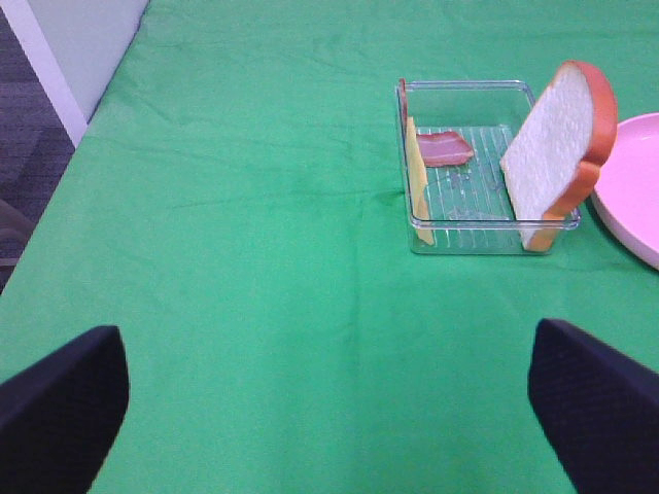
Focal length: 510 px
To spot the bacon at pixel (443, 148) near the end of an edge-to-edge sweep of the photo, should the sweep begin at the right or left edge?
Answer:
Left.
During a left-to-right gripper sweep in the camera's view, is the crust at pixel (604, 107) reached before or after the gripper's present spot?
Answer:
After.
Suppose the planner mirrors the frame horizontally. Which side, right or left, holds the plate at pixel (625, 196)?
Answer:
Left.
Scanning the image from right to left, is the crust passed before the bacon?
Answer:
Yes.
